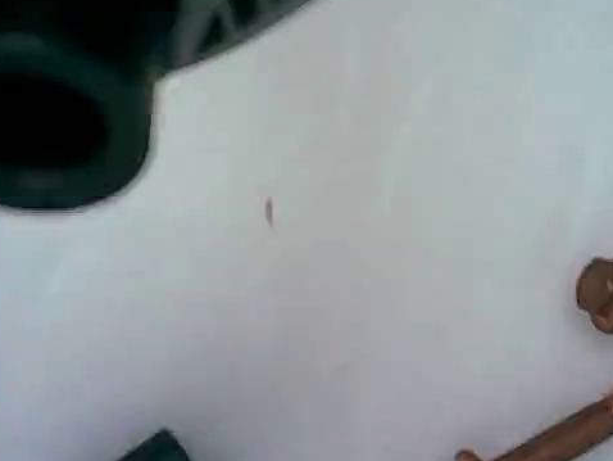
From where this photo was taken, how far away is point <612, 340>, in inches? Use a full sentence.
The distance from the camera to point <612, 340> is 11.1 inches.
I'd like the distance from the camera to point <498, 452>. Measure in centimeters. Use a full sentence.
The camera sees point <498, 452> at a depth of 27.9 centimeters.
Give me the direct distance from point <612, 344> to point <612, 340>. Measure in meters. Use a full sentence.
Measured in 3D, the distance from point <612, 344> to point <612, 340> is 0.002 meters.
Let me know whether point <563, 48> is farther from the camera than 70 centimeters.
no
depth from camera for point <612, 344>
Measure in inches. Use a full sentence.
Point <612, 344> appears at a camera distance of 11.1 inches.
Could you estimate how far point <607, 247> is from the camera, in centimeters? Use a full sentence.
The distance from the camera to point <607, 247> is 28.8 centimeters.
